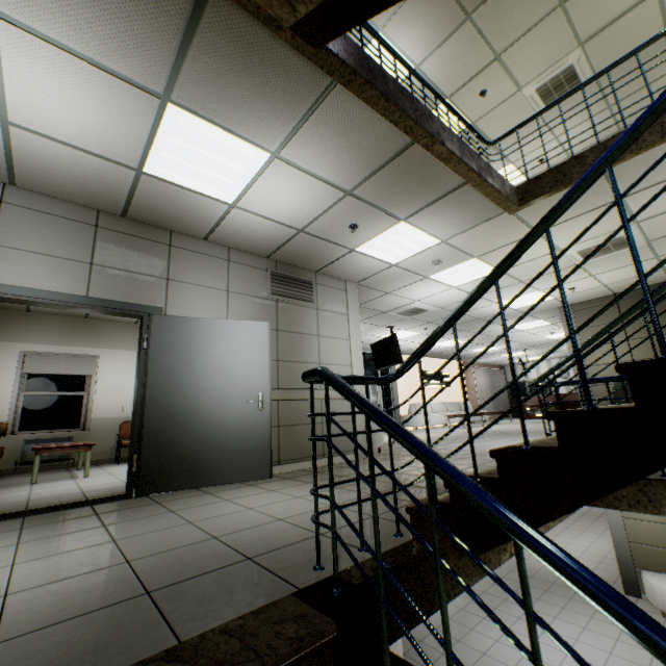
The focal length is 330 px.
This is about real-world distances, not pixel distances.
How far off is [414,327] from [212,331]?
24.2ft

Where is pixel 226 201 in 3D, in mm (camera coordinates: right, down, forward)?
(-1272, -1570, 3973)

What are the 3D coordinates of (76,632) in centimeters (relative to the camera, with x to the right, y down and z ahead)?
(-97, 113, 126)

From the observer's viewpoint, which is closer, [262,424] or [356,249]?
[262,424]

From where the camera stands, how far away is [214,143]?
3.14 m

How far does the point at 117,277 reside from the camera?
3.98m

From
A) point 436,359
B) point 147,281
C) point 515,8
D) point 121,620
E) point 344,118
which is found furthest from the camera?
point 436,359

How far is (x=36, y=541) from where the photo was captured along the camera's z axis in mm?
2336

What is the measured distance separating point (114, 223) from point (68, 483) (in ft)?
12.6

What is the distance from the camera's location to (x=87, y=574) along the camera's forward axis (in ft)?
5.74

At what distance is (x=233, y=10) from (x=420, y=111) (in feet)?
5.56

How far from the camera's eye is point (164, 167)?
3.39m

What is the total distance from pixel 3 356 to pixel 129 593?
25.9 feet

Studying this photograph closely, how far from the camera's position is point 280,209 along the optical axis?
4188mm

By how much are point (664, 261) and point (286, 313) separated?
461 cm

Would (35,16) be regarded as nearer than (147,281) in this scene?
Yes

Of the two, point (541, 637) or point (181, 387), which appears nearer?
point (181, 387)

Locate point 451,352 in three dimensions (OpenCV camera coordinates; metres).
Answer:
(5.44, 0.89, 15.33)

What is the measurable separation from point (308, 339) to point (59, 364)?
19.3ft

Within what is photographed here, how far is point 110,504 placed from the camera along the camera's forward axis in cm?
337

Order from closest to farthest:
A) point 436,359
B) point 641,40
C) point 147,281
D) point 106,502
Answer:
1. point 106,502
2. point 147,281
3. point 641,40
4. point 436,359

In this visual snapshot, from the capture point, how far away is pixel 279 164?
3453 mm

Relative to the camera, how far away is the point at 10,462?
655 cm
